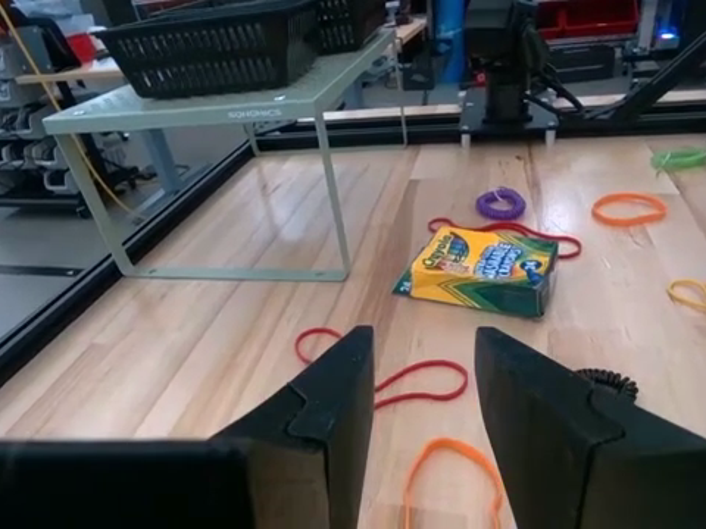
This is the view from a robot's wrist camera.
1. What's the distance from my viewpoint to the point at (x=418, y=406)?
0.284 m
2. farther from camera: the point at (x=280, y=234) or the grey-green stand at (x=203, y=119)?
the point at (x=280, y=234)
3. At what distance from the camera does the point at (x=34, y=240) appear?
2.554 m
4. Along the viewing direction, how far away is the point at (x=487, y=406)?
0.094 m
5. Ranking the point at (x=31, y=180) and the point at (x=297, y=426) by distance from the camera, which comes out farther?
the point at (x=31, y=180)
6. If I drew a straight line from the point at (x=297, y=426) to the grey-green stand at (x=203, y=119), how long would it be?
0.332 m
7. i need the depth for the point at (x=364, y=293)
0.388 m
